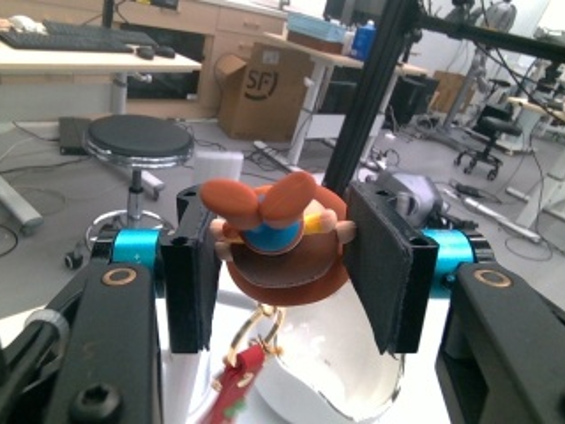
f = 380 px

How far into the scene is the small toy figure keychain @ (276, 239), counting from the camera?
0.3 ft
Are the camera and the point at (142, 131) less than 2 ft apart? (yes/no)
no
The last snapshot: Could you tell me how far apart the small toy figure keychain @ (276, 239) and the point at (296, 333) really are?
1.0 ft
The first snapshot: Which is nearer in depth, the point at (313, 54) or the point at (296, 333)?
the point at (296, 333)
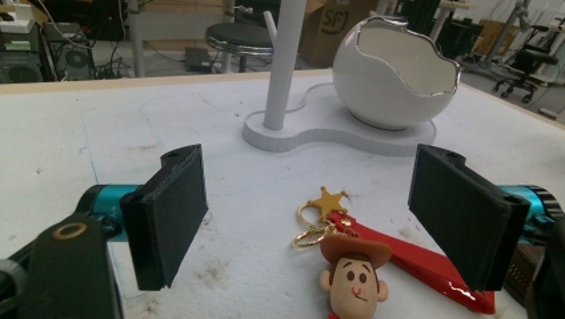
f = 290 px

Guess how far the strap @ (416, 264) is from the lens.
0.6 ft
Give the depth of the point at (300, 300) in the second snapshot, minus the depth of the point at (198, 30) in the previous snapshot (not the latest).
-7.2 ft
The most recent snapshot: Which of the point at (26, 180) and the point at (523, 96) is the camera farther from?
the point at (523, 96)
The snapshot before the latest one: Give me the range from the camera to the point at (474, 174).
11.2 ft
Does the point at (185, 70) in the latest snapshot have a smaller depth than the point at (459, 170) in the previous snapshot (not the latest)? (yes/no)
yes
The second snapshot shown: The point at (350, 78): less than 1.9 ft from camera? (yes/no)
yes
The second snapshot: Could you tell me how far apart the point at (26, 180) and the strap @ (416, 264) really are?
0.9 ft
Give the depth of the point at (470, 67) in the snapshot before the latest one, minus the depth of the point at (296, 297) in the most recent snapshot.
13.1 ft
